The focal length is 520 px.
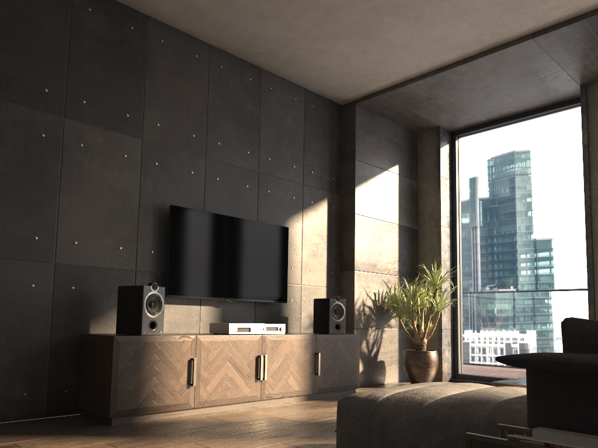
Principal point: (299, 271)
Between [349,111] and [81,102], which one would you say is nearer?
[81,102]

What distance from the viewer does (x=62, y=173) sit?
355cm

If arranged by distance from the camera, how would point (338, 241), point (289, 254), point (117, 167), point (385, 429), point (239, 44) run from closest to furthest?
point (385, 429) < point (117, 167) < point (239, 44) < point (289, 254) < point (338, 241)

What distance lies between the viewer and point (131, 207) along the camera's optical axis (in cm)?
388

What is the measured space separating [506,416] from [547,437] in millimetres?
334

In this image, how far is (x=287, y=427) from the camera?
126 inches

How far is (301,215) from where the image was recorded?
16.9ft

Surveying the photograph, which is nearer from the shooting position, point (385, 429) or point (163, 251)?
point (385, 429)

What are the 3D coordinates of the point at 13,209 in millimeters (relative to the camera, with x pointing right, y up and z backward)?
(-1838, 396, -3316)

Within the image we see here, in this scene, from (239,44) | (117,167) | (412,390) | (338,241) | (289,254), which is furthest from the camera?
(338,241)

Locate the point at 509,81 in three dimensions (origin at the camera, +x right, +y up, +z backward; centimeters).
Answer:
(203, 183, -498)

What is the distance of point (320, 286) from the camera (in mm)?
5294

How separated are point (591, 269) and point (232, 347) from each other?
11.3 feet

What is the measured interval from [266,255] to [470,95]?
2.72m

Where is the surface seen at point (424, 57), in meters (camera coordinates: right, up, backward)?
(1.13, 1.93, -4.65)

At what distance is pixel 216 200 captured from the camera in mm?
4441

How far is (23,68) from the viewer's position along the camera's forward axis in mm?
3412

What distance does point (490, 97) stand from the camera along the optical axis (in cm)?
533

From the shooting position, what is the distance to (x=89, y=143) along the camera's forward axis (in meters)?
3.69

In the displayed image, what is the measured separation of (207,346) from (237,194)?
1545mm

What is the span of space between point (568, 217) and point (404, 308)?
1914 millimetres

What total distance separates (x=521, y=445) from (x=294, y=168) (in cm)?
410
